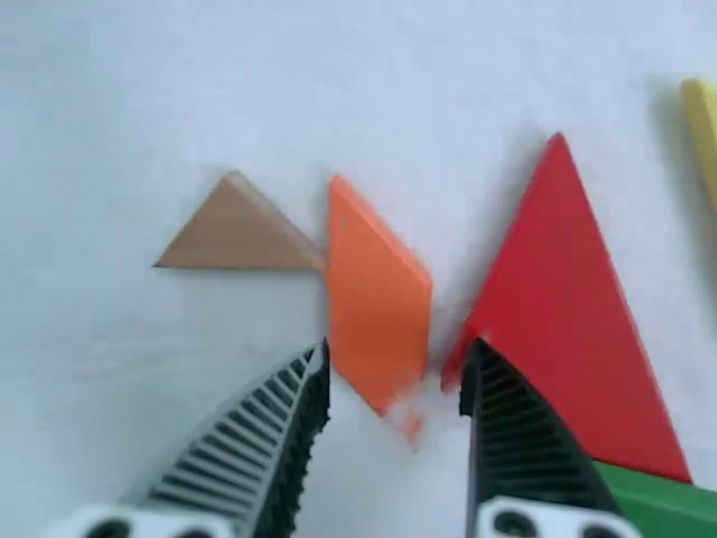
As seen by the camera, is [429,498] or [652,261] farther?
[429,498]

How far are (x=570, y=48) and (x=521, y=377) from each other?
74mm

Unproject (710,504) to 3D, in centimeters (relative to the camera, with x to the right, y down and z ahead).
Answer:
(8.8, 5.9, 12.2)

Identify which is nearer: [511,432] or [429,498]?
[511,432]

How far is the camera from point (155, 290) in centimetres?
15.2

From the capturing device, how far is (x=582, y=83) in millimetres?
117

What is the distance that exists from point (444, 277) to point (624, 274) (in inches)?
1.75

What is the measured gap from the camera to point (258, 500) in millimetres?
84

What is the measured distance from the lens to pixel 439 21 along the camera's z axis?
11.9cm

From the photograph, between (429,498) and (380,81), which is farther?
(429,498)

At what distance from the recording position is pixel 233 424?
0.320 feet

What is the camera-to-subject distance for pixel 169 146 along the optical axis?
0.139m

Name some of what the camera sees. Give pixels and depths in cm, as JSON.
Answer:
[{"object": "tan triangle", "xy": [235, 231], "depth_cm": 13.9}, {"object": "red triangle", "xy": [571, 325], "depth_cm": 12.8}, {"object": "orange parallelogram", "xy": [376, 297], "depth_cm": 13.4}]

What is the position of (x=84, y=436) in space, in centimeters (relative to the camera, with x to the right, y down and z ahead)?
(-8.8, 5.8, 17.1)

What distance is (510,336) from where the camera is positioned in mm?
131

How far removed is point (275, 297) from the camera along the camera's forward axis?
14.7 cm

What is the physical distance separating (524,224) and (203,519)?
92 millimetres

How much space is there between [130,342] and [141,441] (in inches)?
1.31
